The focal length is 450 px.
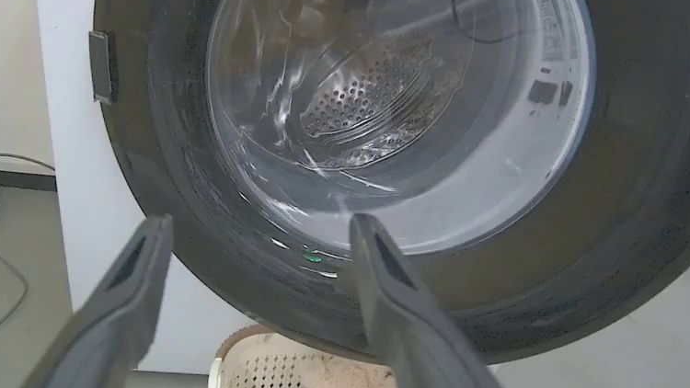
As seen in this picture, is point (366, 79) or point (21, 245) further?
point (21, 245)

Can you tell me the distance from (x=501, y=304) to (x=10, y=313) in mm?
753

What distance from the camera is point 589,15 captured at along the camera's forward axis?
437 millimetres

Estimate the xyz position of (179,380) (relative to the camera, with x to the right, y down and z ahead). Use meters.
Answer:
(-0.249, 0.284, 0.647)

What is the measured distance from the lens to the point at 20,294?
71.7cm

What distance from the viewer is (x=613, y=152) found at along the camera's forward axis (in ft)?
1.484

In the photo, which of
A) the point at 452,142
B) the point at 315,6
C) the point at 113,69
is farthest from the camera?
the point at 452,142

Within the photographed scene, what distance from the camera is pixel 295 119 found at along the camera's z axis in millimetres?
515

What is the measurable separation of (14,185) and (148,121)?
83.8 cm

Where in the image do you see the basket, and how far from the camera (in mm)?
[237,379], 573 mm

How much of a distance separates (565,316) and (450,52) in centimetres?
28.2

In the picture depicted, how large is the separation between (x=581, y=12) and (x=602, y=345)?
2.382 feet

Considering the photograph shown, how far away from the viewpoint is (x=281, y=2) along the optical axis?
17.26 inches

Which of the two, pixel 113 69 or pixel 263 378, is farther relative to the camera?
pixel 263 378

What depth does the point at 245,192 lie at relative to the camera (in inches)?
19.42

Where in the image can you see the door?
(679,113)

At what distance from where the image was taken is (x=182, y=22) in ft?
1.279

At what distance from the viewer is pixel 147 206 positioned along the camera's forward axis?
1.470 ft

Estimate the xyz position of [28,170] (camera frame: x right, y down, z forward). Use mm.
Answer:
(-751, -56, 964)
